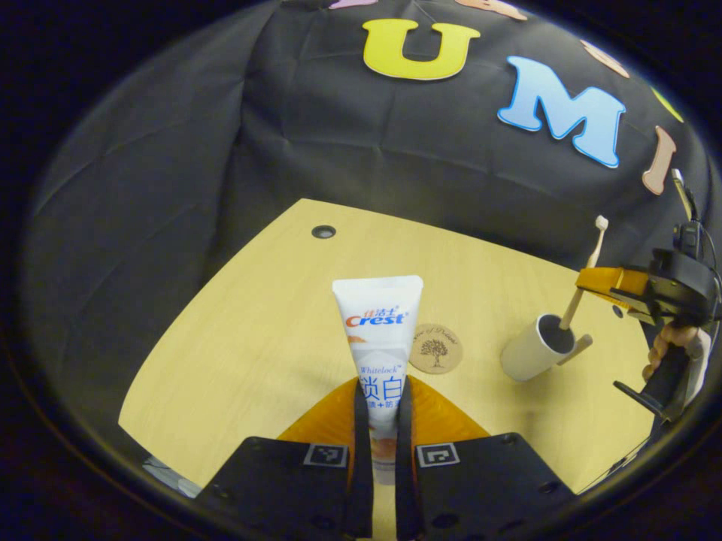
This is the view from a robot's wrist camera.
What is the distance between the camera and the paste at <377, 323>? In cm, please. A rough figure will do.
The camera is 9 cm from the paste at <377, 323>.

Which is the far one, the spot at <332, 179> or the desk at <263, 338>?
The farther one is the spot at <332, 179>.

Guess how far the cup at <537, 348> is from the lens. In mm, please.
Looks like 265 mm.

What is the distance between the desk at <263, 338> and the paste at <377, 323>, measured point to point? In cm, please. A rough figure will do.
Around 31 cm.

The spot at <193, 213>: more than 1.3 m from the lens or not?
No

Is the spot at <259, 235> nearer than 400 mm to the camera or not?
No

